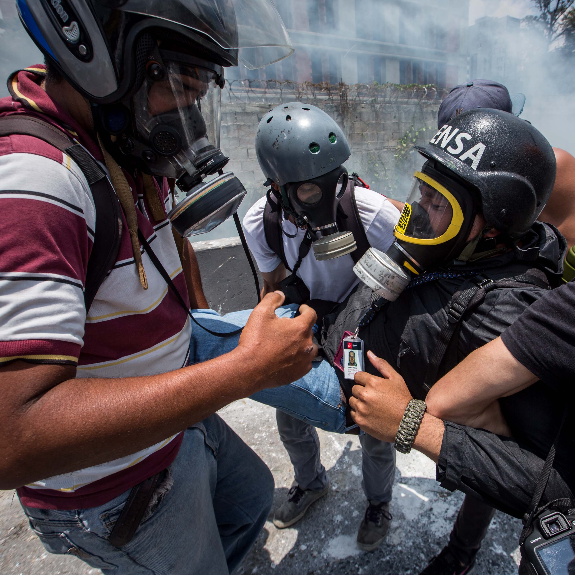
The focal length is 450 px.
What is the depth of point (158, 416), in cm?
55.9
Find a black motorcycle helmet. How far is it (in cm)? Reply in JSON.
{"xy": [496, 165], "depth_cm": 81.1}
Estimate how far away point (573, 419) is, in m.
0.707
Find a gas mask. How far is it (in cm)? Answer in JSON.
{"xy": [177, 137], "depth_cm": 69.1}
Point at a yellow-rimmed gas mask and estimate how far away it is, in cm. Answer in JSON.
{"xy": [420, 234], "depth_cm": 86.2}
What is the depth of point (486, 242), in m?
0.858
